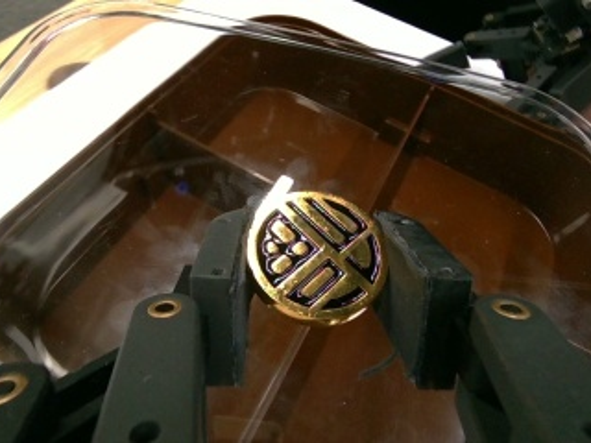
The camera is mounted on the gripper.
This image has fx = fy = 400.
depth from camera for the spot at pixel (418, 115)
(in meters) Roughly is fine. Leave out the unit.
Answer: 0.28
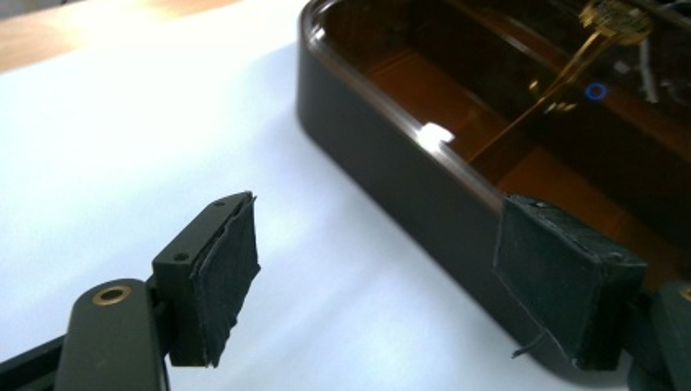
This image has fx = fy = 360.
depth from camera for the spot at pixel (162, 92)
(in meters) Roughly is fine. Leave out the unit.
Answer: 0.23
